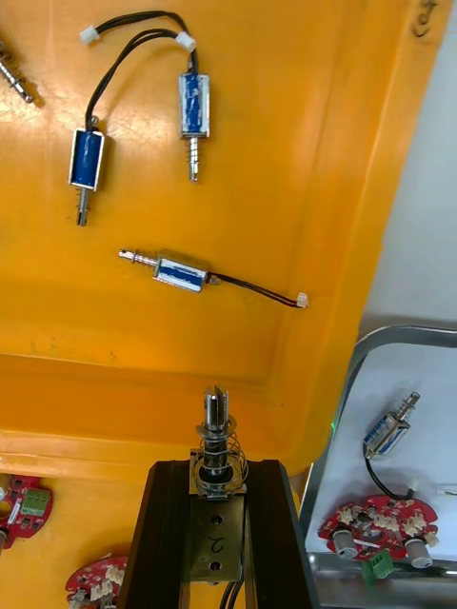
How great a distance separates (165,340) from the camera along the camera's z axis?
0.25m

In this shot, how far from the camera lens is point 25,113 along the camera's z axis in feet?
0.66

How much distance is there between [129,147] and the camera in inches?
8.23

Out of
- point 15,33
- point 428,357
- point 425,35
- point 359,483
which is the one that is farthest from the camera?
point 359,483

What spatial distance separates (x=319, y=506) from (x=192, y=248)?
0.773ft

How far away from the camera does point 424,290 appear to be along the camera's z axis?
247mm

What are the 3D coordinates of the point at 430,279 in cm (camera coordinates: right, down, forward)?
(13.9, -1.1, 24.5)

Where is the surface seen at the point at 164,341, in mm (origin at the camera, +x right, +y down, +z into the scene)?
(-37, 31, 249)

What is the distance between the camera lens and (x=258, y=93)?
203mm

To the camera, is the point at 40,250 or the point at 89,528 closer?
the point at 40,250

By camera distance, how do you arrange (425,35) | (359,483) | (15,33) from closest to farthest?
(425,35) < (15,33) < (359,483)

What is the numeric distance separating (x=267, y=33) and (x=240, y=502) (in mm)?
215

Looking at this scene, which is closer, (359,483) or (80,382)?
(80,382)

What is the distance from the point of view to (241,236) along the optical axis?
0.23 metres

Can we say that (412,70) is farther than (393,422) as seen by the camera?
No

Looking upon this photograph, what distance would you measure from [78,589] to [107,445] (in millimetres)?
201

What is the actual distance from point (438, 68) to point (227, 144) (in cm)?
12.3

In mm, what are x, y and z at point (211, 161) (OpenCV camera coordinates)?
(-4, -77, 213)

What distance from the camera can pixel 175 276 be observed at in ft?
0.72

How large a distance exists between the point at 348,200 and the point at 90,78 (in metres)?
0.15

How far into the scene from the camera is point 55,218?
0.22m

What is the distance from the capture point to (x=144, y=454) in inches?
7.84

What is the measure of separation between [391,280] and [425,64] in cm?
13.2
